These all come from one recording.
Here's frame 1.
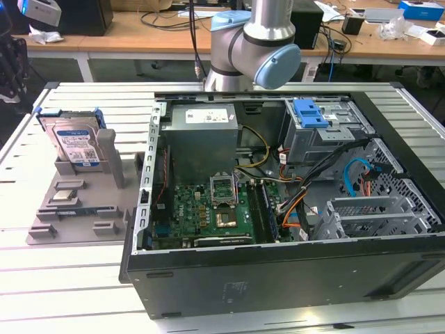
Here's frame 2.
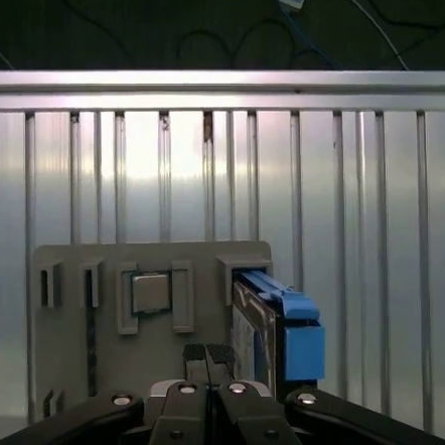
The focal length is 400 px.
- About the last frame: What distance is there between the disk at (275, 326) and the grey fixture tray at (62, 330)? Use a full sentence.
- The vector from the disk at (275, 326) to the grey fixture tray at (62, 330) has a length of 21.0 cm.
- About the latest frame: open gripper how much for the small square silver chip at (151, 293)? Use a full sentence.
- A grasp on the small square silver chip at (151, 293) requires a jaw opening of about 3.1 cm.
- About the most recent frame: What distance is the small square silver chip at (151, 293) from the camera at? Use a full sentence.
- The z-distance from the camera to the small square silver chip at (151, 293) is 33.9 cm.
